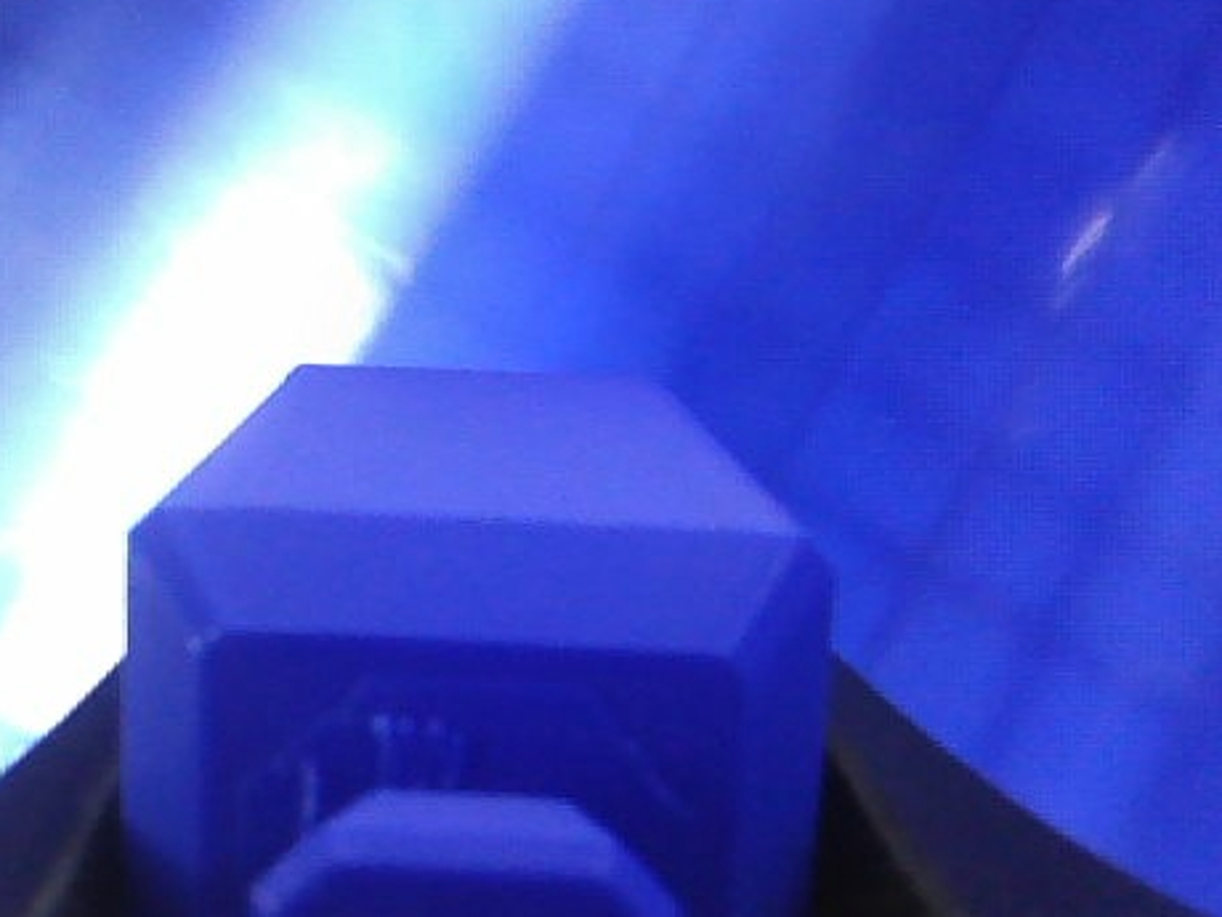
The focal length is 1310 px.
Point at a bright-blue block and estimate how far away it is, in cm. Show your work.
Position in the image: (434, 580)
Edge pixels: (126, 714), (822, 717)
Span in the image = √((822 − 126)² + (717 − 714)²) = 696 px
Physical span ≈ 4.6 cm
Depth = focal length × physical span / span in the image = 1310 × 4.6 / 696 = 8.7 cm
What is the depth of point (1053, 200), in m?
0.277
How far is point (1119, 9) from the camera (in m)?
0.282
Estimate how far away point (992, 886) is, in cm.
7.5
